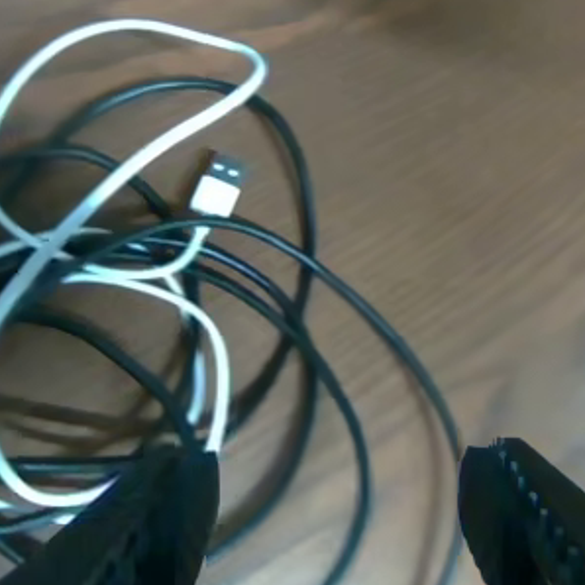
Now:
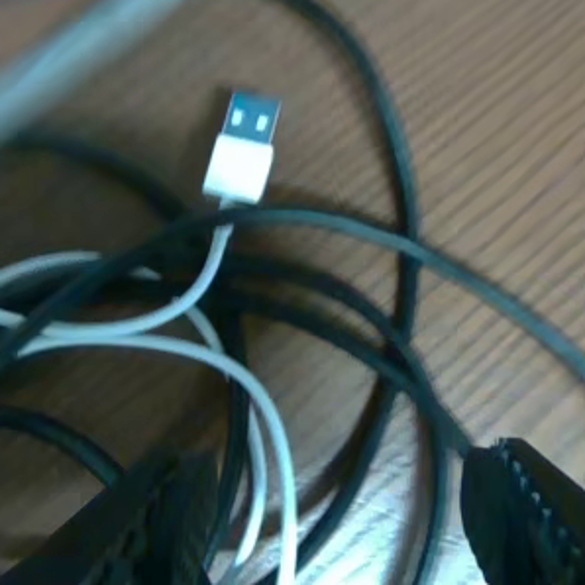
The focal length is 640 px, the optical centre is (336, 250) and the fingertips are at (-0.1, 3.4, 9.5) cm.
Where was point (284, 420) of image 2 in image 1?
[227, 350]
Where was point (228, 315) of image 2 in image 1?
[192, 282]
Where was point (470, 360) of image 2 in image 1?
[337, 339]
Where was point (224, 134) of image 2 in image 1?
[208, 175]
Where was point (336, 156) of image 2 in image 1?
[271, 204]
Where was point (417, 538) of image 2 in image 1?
[290, 448]
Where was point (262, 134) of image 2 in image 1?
[234, 179]
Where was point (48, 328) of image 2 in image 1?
[86, 267]
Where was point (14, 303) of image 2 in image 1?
[64, 248]
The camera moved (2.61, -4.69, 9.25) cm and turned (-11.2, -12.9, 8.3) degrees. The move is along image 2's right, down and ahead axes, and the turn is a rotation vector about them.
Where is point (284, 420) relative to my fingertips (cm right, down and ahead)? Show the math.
Match in image 1: (227, 350)
Lens distortion: small
With the camera's turn undone = (227, 350) rotated by (11.2, 12.9, -8.3) degrees = (379, 228)
Shift in y = 228 − 420 = -192 px
Pixels from centre = 228 − 250 = -22 px
Depth = (focal length × move down − pixels from centre × move ahead) ÷ shift = (640 × (-4.69) − (-22) × 9.25) ÷ (-192) = (-3001.6 − (-203.5)) ÷ (-192) = -2798.1 ÷ (-192) = 14.6 cm
Right of the camera = (x − centre x) × depth ÷ focal length = (284 − 336) × 14.6 ÷ 640 = -1.2 cm
Down from the camera = (y − centre y) × depth ÷ focal length = (420 − 250) × 14.6 ÷ 640 = 3.9 cm
Offset = (right, down, depth) − fingertips = (-1.2, 3.9, 14.6) − (-0.1, 3.4, 9.5) = (-1.1, 0.5, 5.1) cm
Is that point where the fingertips would close? no
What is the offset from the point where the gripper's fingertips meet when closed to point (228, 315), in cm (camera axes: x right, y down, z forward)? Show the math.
Match in image 1: (192, 282)
Lens distortion: small
With the camera's turn undone = (192, 282) rotated by (11.2, 12.9, -8.3) degrees = (335, 167)
Shift in y = 167 − 315 = -148 px
Pixels from centre = 167 − 250 = -83 px
Depth = (focal length × move down − pixels from centre × move ahead) ÷ shift = (640 × (-4.69) − (-83) × 9.25) ÷ (-148) = (-3001.6 − (-767.75)) ÷ (-148) = -2233.85 ÷ (-148) = 15.1 cm
Right of the camera = (x − centre x) × depth ÷ focal length = (228 − 336) × 15.1 ÷ 640 = -2.5 cm
Down from the camera = (y − centre y) × depth ÷ focal length = (315 − 250) × 15.1 ÷ 640 = 1.5 cm
Offset = (right, down, depth) − fingertips = (-2.5, 1.5, 15.1) − (-0.1, 3.4, 9.5) = (-2.4, -1.9, 5.6) cm
Is that point where the fingertips would close? no
